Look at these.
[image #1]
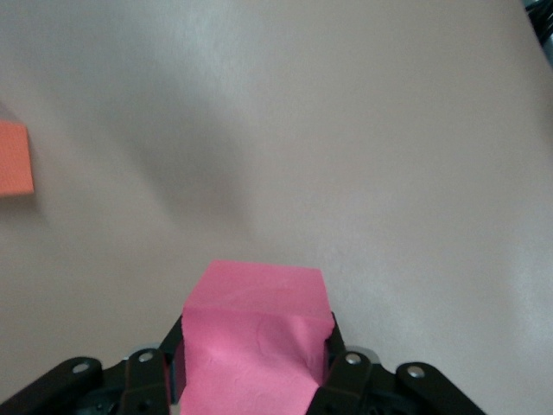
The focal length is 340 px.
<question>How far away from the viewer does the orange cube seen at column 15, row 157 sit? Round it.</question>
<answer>29cm.</answer>
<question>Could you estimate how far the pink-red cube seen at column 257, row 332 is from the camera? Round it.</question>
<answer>13cm.</answer>
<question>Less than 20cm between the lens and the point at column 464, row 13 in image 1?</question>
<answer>No.</answer>
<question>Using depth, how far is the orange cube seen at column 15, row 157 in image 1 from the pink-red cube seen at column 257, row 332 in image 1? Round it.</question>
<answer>29cm.</answer>
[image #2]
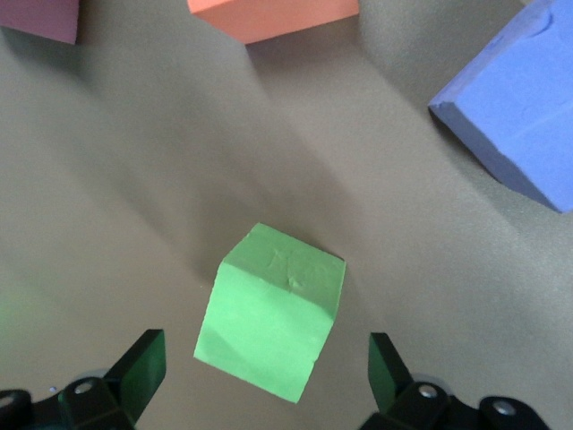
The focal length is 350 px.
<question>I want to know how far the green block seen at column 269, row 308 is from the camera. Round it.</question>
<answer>16cm.</answer>
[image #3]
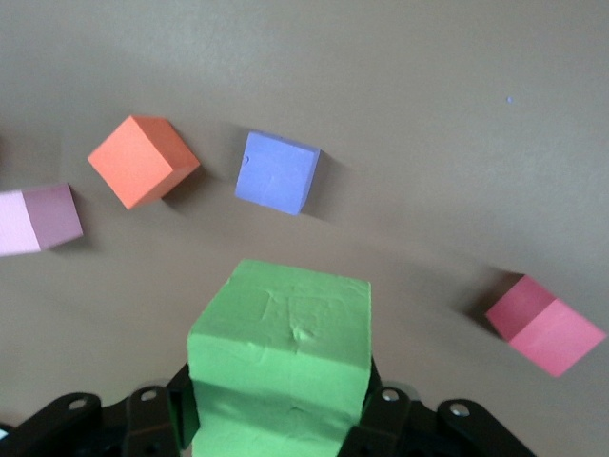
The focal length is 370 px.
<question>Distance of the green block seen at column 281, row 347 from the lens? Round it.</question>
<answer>12cm.</answer>
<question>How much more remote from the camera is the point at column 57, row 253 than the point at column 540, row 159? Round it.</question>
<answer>9cm.</answer>
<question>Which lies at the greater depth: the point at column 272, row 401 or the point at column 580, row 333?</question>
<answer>The point at column 580, row 333.</answer>
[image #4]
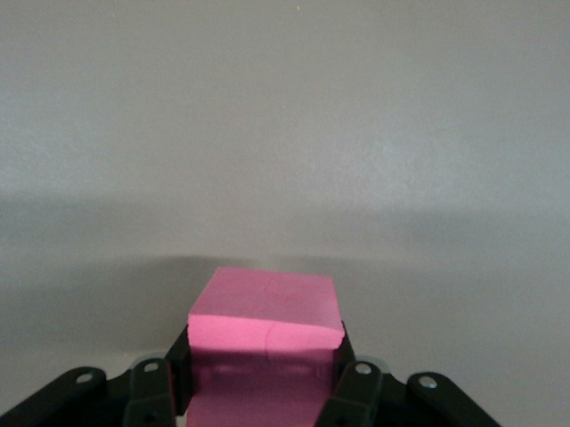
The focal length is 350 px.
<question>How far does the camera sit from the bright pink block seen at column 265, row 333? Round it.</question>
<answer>13cm.</answer>
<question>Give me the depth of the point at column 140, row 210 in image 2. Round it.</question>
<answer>23cm.</answer>
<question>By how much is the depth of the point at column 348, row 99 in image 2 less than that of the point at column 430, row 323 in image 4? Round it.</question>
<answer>12cm.</answer>
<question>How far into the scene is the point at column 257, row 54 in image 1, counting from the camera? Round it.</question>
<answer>30cm.</answer>
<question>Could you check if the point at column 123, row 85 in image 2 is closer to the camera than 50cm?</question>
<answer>Yes.</answer>
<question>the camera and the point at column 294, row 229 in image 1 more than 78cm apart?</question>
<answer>No.</answer>
